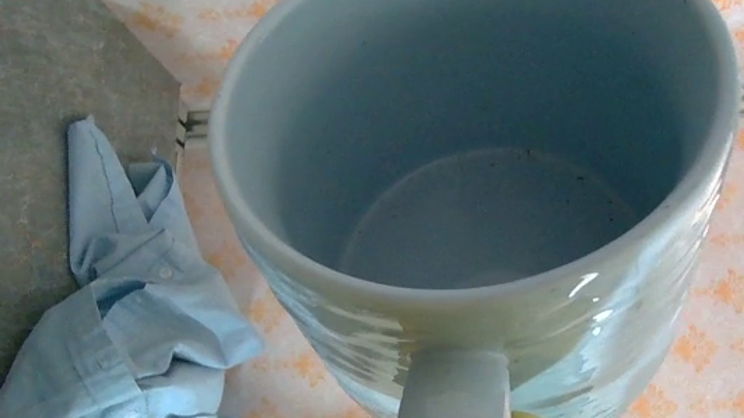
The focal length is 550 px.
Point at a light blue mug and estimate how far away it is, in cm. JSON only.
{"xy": [473, 126], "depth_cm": 15.7}
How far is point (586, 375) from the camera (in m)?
0.099
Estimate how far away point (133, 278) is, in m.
0.470
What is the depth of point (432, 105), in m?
0.150
